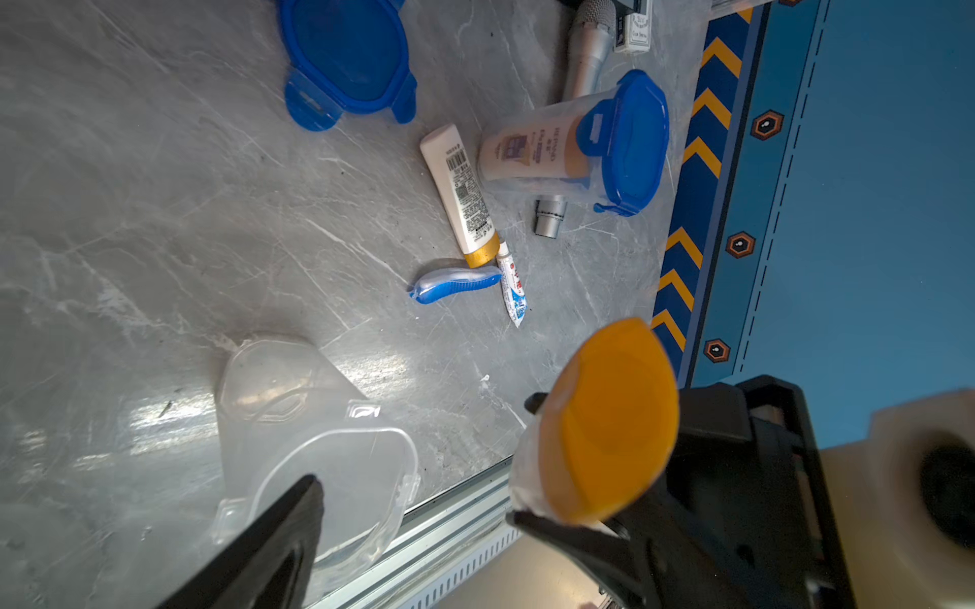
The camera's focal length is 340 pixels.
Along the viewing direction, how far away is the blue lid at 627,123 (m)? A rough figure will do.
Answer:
The camera is 0.23 meters from the blue lid at 627,123.
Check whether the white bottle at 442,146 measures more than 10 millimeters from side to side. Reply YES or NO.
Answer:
YES
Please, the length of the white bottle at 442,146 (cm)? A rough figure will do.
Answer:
My estimate is 12 centimeters.
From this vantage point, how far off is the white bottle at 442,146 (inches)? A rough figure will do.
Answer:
I'd say 11 inches.
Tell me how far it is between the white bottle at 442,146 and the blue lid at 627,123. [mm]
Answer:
Roughly 138 millimeters.
